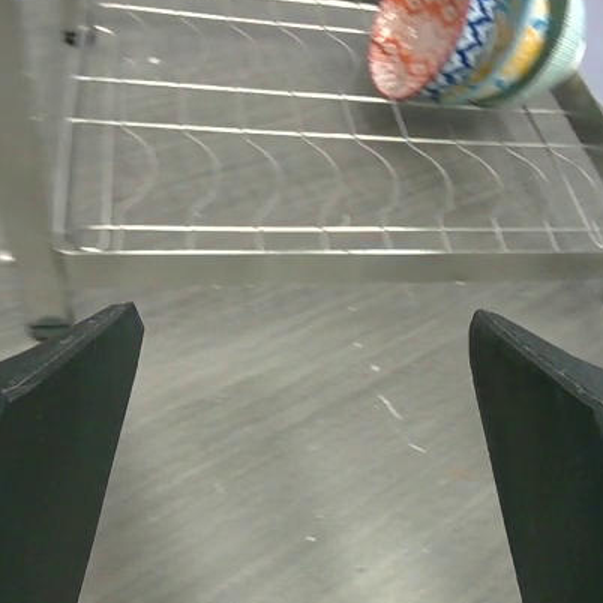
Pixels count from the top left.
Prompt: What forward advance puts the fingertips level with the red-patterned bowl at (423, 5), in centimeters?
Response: 36.6 cm.

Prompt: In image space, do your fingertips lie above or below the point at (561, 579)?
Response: Above.

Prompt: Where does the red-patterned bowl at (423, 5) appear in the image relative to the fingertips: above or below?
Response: Above.

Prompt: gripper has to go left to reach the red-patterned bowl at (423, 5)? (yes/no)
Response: No.

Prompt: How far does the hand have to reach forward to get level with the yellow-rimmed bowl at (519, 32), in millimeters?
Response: 278 mm.

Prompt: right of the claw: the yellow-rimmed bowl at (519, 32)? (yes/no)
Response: Yes.

